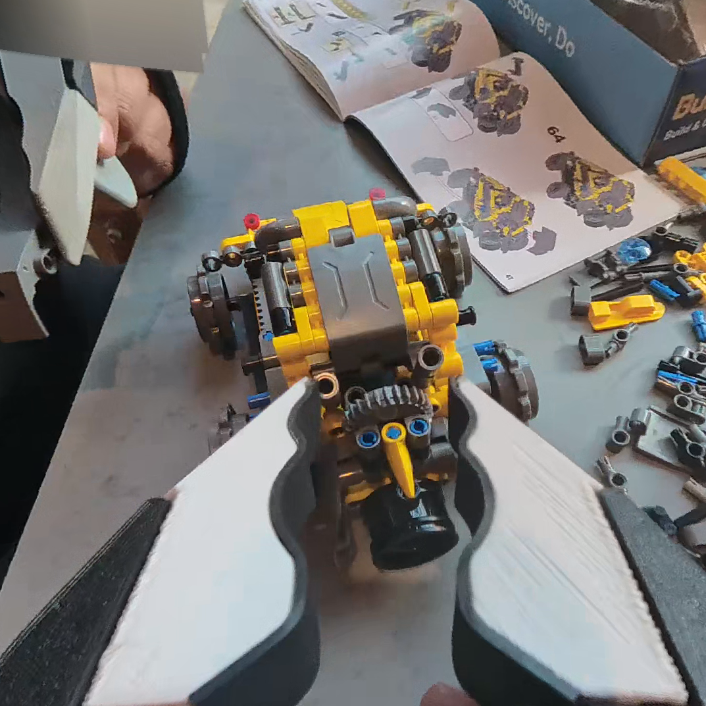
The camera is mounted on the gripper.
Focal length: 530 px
Operator: Between the surface at (622, 110) and the surface at (502, 553), which is nearer the lens?
Robot: The surface at (502, 553).
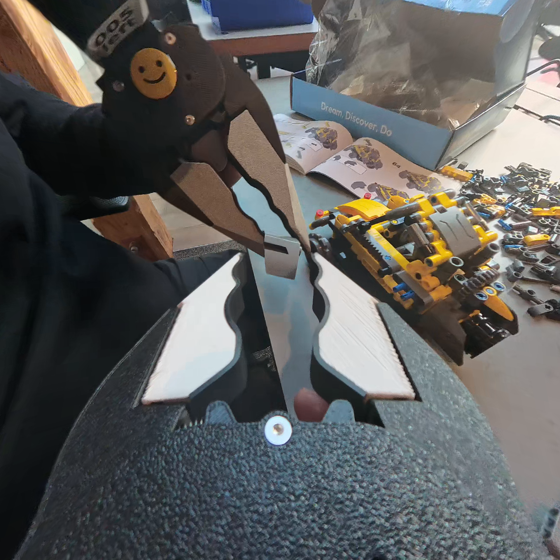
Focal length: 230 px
Operator: Between the surface at (332, 178) and the surface at (21, 502), which is nearer the lens?
Robot: The surface at (21, 502).
